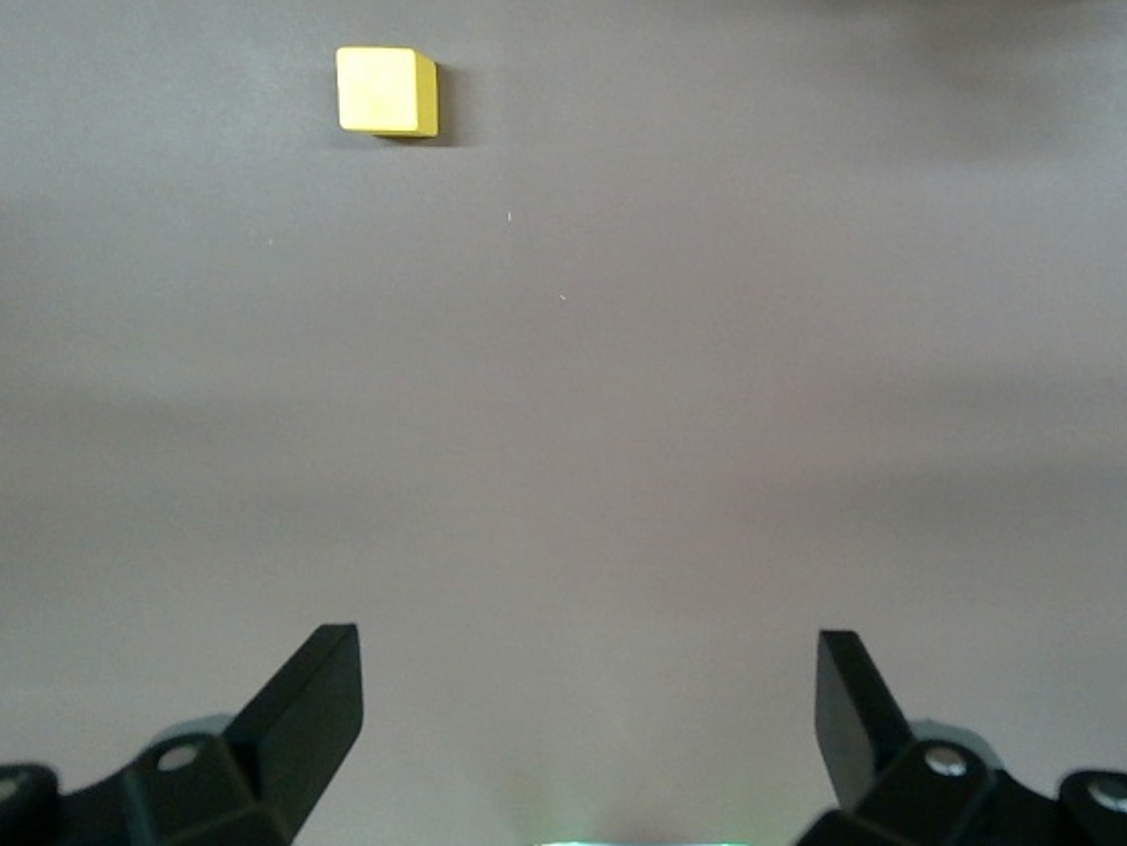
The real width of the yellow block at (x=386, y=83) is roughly 6.1 cm.
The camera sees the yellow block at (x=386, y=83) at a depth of 47.9 cm.
